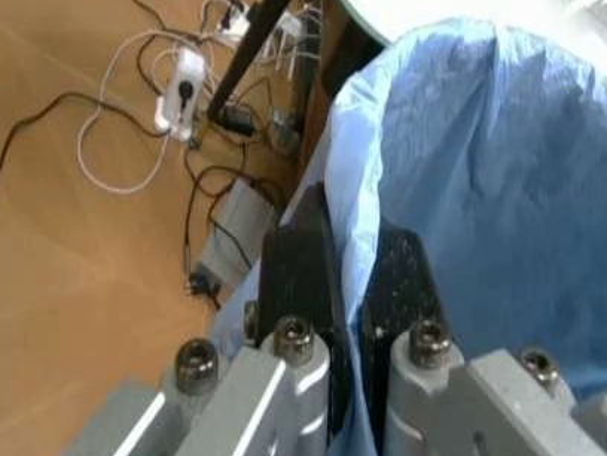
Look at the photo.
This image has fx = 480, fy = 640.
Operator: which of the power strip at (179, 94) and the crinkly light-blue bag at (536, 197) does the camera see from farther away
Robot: The power strip
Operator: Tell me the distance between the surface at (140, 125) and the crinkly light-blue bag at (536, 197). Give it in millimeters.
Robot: 1120mm
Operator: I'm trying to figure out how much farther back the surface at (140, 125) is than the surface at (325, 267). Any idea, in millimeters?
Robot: 1075mm
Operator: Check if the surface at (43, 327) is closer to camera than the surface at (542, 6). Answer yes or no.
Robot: No
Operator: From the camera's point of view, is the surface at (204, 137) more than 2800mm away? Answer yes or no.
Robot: No
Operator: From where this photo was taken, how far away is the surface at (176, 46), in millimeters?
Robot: 1392mm
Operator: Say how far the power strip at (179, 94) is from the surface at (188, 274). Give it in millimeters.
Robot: 345mm
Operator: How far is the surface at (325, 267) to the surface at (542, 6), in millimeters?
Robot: 492mm
